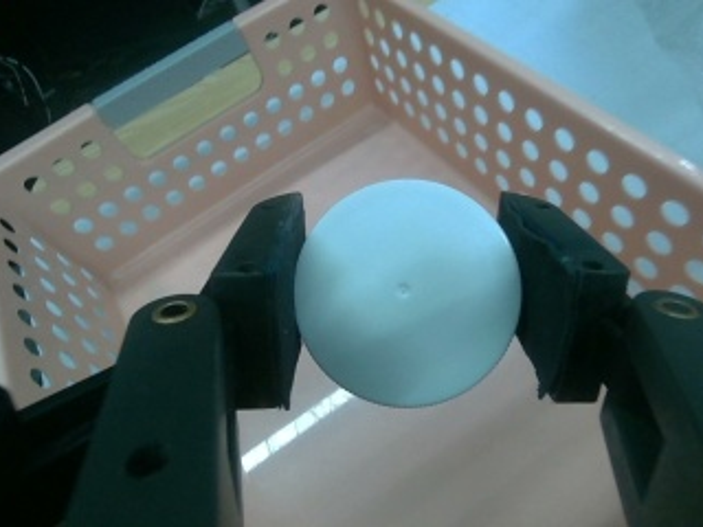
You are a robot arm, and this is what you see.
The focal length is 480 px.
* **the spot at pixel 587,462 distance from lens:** 7 inches
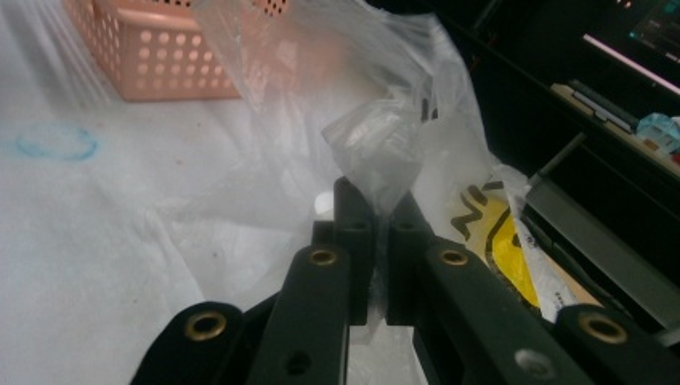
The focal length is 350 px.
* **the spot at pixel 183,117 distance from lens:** 14 inches
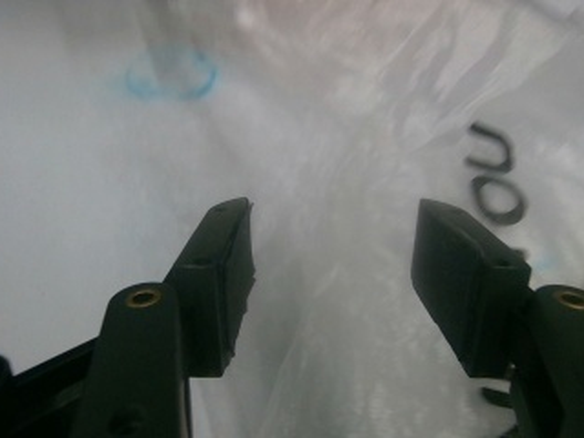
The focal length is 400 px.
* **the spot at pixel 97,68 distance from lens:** 9 inches
